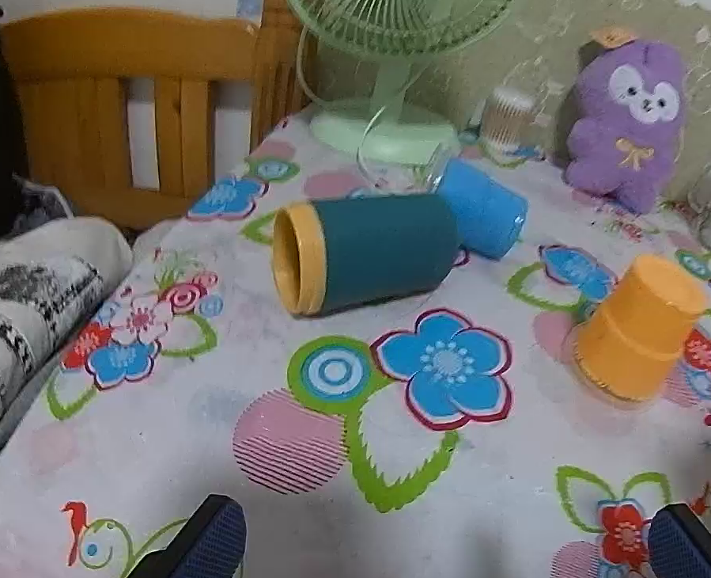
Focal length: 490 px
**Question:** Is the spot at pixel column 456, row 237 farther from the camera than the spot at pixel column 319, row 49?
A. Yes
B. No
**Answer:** B

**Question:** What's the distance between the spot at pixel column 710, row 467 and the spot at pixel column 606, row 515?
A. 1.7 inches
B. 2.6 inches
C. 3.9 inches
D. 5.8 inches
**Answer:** C

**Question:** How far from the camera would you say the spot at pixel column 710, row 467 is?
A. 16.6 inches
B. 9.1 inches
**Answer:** B

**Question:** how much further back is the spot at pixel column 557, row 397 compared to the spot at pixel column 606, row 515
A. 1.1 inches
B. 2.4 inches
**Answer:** B

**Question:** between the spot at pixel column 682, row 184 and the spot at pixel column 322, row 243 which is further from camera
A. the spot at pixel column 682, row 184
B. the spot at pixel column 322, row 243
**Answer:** A

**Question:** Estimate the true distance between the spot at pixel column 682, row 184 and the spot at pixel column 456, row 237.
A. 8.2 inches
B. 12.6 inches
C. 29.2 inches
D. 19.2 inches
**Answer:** D

